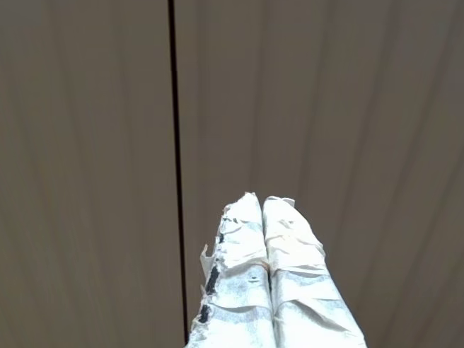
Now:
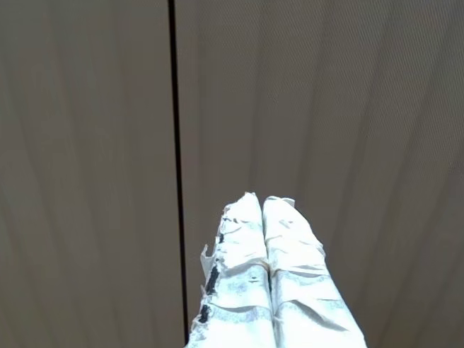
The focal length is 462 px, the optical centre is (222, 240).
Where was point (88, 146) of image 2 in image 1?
[109, 266]
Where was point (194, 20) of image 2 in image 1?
[196, 187]
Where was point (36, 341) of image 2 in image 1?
out of view
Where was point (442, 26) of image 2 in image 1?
[390, 190]
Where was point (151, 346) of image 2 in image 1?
out of view
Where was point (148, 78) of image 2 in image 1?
[159, 222]
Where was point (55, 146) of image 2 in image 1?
[82, 265]
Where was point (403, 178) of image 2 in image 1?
[367, 286]
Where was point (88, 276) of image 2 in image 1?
out of view
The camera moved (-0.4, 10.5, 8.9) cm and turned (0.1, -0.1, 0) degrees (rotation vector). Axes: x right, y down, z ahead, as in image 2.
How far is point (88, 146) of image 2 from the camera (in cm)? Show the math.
In image 1: (109, 266)
Lens distortion: small
Without the rotation = (109, 266) rotated by (-0.1, 0.1, 0) degrees = (110, 267)
Parallax in y = 267 − 146 = 121 px
Pixels from centre = 267 − 240 = 27 px
Depth = (focal length × move down − pixels from centre × move ahead) ÷ parallax = (462 × 10.5 − 27 × 8.9) ÷ 121 = (4851 − 240.3) ÷ 121 = 4610.7 ÷ 121 = 38.1 cm
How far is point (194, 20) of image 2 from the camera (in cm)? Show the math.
In image 1: (196, 187)
Lens distortion: small
Without the rotation = (196, 187) rotated by (-0.1, 0.1, 0) degrees = (197, 188)
Parallax in y = 188 − 20 = 168 px
Pixels from centre = 188 − 240 = -52 px
Depth = (focal length × move down − pixels from centre × move ahead) ÷ parallax = (462 × 10.5 − (-52) × 8.9) ÷ 168 = (4851 − (-462.8)) ÷ 168 = 5313.8 ÷ 168 = 31.6 cm
